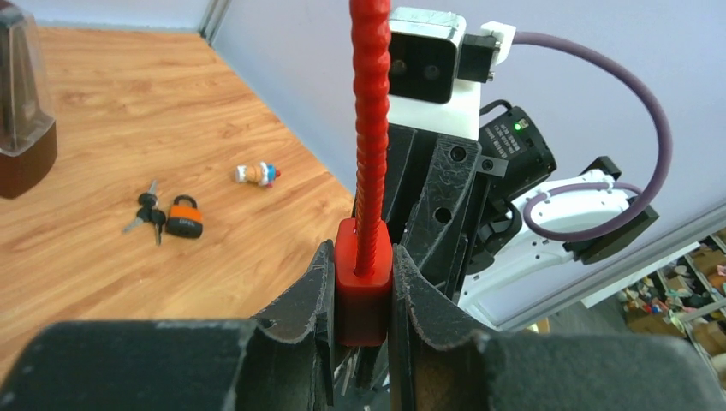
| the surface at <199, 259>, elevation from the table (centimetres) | 0.0 |
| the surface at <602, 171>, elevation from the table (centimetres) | 42.0 |
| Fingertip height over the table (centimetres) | 37.0 |
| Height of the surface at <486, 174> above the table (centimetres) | 40.3 |
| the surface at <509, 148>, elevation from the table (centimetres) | 40.6 |
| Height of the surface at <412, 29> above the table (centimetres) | 42.9 |
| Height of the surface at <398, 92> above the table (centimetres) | 39.7 |
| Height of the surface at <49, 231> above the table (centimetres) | 0.0 |
